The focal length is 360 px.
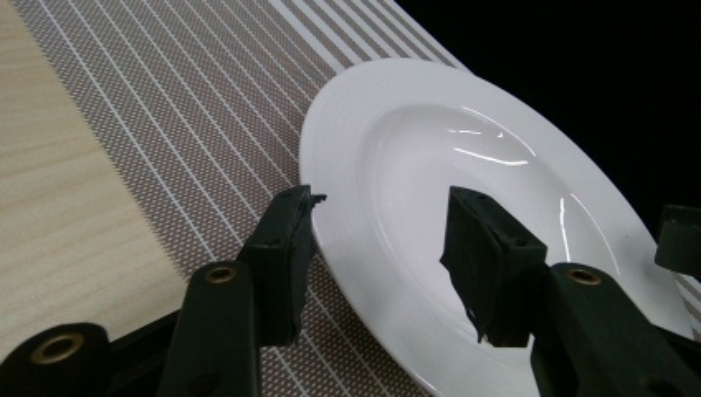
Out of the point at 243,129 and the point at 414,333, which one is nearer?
the point at 414,333

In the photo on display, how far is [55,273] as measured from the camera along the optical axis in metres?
0.121

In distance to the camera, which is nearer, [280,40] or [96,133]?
[96,133]

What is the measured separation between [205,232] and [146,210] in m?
0.025

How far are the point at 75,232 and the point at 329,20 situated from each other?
24.2 centimetres

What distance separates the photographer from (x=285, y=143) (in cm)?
19.6

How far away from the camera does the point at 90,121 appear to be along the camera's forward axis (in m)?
0.159

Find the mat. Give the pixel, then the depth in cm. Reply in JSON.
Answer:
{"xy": [166, 124], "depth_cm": 17.4}

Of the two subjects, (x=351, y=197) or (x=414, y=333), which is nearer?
(x=414, y=333)

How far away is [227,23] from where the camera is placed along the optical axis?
23.8cm

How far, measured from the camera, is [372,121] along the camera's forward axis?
0.621 ft

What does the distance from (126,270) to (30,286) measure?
0.088 feet

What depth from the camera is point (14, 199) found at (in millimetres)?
130

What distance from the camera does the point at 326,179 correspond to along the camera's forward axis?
0.148 m

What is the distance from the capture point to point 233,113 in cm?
19.5

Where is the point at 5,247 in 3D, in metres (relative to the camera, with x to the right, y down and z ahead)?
(-0.117, 0.016, 0.121)

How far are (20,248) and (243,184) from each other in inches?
3.25

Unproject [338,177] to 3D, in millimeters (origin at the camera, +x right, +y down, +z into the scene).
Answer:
(-5, -9, 153)
